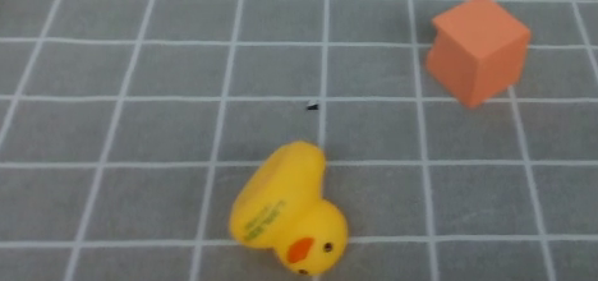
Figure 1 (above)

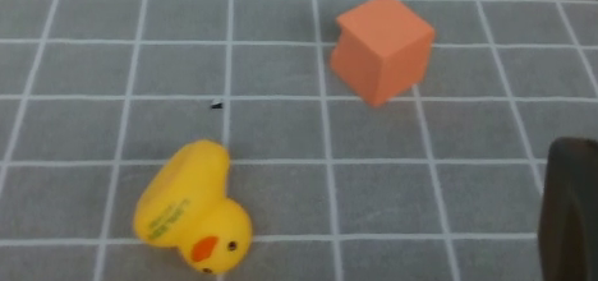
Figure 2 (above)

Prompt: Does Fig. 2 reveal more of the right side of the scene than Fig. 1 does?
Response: yes

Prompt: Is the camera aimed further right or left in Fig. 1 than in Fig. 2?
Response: left

